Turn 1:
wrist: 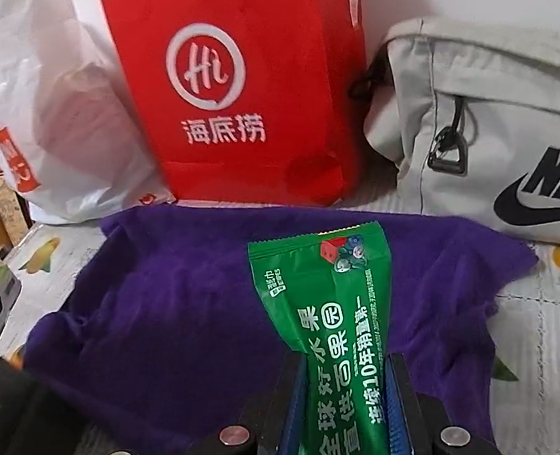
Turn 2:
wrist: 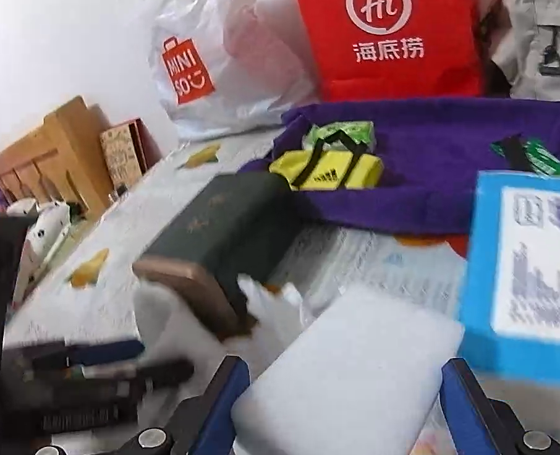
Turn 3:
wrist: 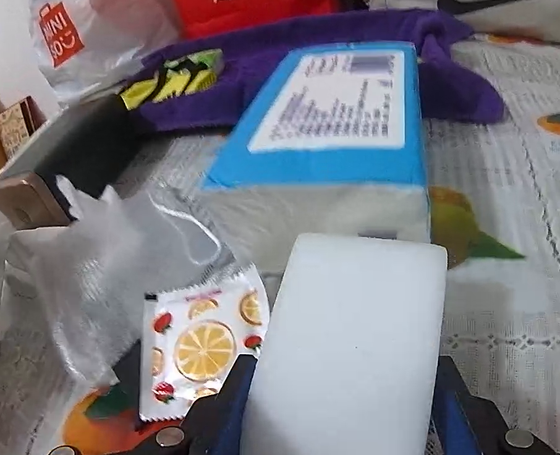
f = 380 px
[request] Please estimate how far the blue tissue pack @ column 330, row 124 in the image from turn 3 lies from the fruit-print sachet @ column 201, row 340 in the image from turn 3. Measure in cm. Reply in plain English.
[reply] Best guess: 10.7 cm.
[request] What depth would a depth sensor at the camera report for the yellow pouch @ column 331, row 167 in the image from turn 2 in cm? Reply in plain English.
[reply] About 36.7 cm.
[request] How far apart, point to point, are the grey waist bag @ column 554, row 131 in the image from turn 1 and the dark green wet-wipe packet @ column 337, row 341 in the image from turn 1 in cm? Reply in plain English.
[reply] Somewhere around 24.1 cm.
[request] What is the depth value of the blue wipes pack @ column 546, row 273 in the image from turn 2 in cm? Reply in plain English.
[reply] I'd estimate 15.0 cm.
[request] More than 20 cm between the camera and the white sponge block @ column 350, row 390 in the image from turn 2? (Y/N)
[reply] N.
